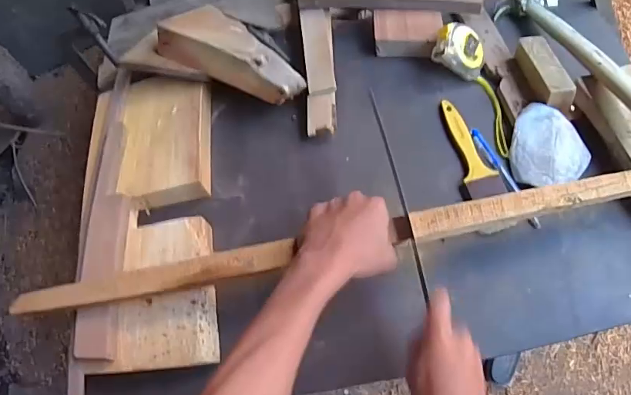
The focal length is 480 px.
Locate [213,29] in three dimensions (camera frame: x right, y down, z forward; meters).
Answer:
(-0.129, -0.215, 0.564)

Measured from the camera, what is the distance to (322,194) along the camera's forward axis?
52.2 centimetres

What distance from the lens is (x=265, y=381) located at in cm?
27.5

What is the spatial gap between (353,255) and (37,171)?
1.433m

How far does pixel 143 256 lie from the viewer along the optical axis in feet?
1.603

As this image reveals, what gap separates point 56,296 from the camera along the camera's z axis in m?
0.434

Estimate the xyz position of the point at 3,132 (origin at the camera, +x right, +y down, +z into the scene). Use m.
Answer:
(-1.158, -0.288, 1.478)

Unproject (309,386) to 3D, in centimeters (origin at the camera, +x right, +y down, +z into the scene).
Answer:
(-0.7, 18.0, 42.9)

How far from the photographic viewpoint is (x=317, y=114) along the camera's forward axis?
560 mm

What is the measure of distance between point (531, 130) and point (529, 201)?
0.443 ft

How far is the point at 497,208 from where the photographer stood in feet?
1.394

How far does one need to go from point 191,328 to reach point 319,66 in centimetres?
35.0

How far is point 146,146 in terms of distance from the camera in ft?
1.827

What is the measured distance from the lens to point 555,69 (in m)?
0.507

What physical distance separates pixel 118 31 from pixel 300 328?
0.644 m

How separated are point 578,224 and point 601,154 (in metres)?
0.099

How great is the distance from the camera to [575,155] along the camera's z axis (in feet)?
1.651
